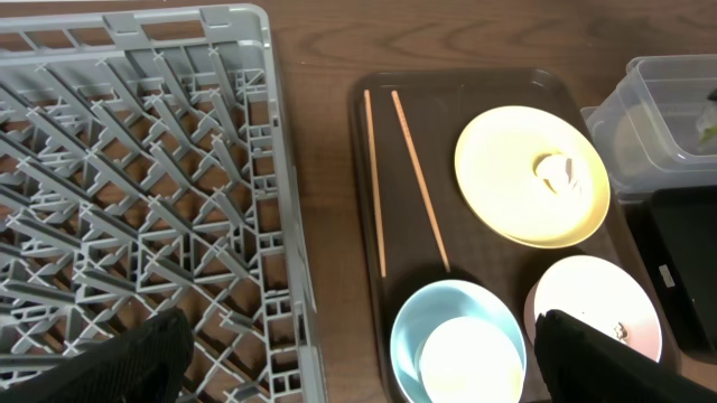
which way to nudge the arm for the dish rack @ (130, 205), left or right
left

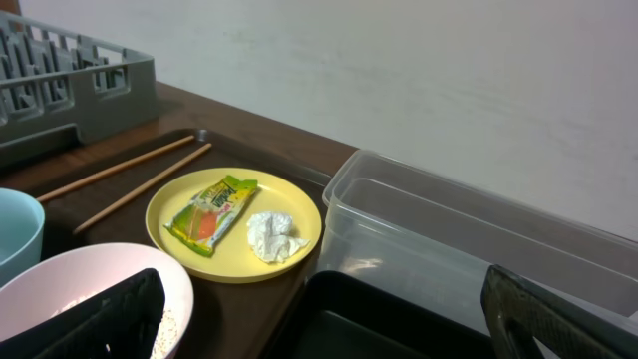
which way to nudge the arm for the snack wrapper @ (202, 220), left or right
left

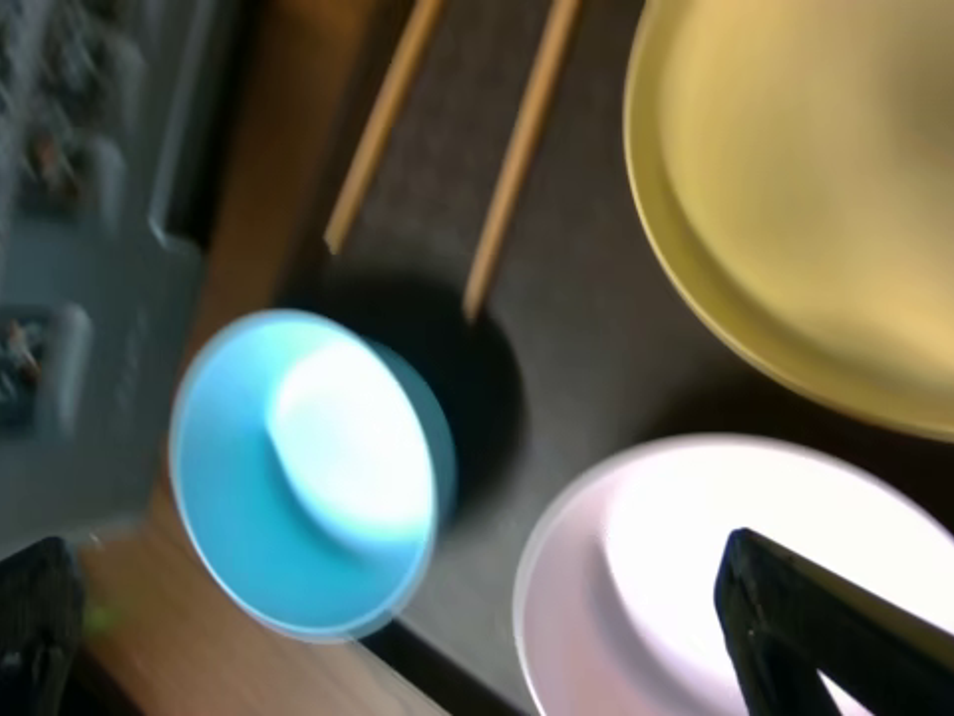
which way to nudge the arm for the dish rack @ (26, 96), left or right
left

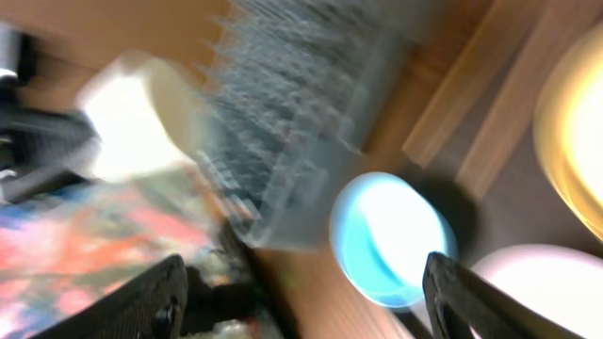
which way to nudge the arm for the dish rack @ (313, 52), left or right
right

